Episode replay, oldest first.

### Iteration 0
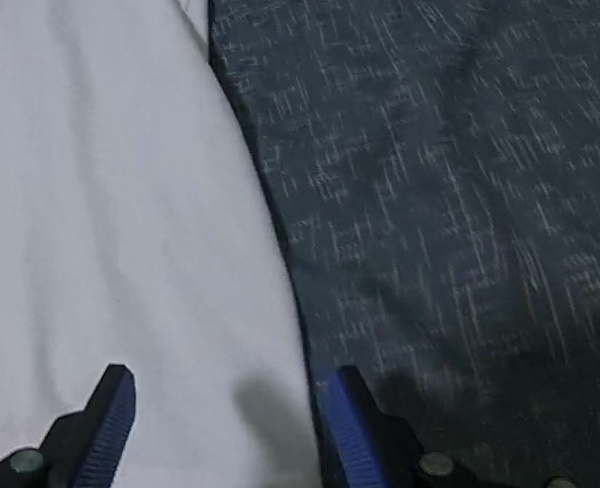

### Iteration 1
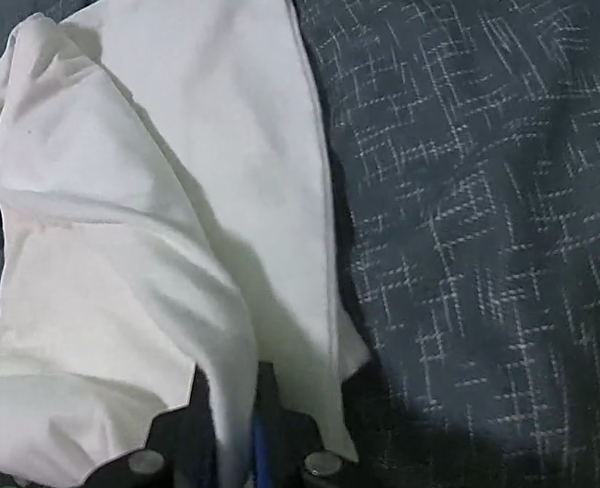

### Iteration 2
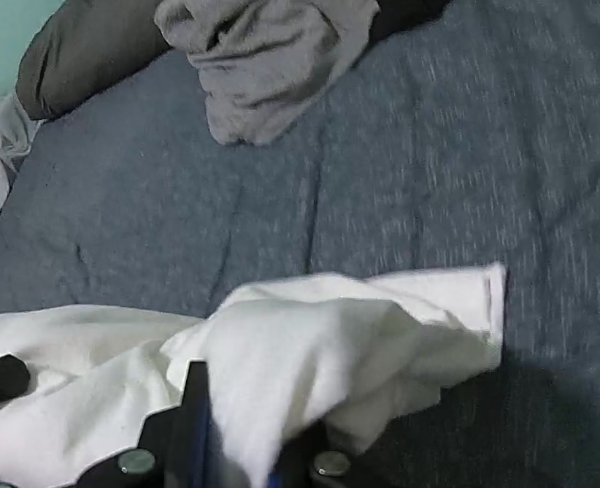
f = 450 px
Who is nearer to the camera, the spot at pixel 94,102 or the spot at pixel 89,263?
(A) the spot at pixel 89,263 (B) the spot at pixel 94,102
A
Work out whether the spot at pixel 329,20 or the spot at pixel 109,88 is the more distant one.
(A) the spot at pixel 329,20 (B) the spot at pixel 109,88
B
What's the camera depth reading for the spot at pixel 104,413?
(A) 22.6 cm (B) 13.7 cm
B
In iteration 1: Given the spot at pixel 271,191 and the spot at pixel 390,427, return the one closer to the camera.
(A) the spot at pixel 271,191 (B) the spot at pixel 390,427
B
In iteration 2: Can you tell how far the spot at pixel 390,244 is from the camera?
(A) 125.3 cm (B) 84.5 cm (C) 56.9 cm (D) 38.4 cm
D
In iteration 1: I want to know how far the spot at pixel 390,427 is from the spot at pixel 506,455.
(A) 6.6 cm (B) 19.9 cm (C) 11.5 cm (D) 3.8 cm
D
